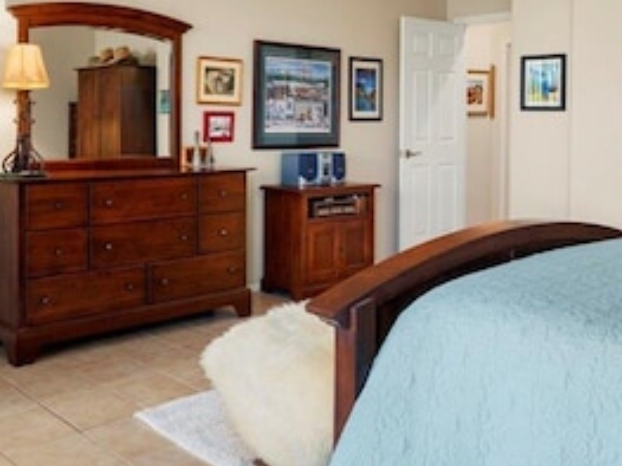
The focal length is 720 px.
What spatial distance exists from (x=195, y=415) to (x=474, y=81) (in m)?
5.49

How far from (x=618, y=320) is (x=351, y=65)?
4302 millimetres

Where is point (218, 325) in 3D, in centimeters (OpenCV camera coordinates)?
(-57, 53, 436)

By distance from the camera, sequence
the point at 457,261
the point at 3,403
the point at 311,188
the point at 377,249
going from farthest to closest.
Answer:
the point at 377,249
the point at 311,188
the point at 3,403
the point at 457,261

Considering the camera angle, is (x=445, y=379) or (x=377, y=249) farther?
(x=377, y=249)

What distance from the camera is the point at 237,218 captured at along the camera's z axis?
443 centimetres

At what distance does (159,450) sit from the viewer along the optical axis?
2726mm

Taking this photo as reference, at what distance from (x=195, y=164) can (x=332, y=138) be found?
4.63ft

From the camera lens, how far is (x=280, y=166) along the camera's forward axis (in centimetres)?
525

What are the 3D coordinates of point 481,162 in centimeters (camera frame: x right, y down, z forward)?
(166, -75, 764)

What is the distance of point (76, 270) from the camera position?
3.61 meters

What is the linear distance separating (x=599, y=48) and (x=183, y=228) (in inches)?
112

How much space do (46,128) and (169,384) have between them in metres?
1.53

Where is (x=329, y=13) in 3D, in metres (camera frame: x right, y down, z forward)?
(0.13, -1.68, 5.44)

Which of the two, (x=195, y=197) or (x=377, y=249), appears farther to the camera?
(x=377, y=249)

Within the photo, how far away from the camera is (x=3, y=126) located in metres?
3.67

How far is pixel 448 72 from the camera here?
21.3 feet

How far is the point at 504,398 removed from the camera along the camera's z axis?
1.60m

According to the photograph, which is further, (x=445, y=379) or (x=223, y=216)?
(x=223, y=216)

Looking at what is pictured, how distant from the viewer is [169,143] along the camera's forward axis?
14.5 ft

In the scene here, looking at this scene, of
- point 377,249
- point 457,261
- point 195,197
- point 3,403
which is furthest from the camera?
point 377,249

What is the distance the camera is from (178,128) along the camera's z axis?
14.7ft

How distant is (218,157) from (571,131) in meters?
2.30
